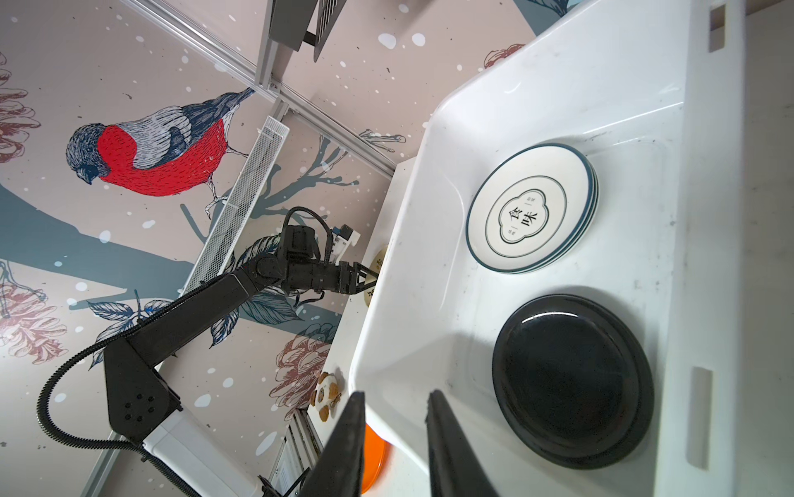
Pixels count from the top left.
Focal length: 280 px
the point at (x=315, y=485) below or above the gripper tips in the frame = below
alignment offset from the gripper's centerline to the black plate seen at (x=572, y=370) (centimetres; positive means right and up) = [18, -14]
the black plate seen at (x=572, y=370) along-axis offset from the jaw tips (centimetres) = 13
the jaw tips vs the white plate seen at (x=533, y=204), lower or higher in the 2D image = lower
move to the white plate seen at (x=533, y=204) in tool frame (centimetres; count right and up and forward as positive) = [19, -4, 30]
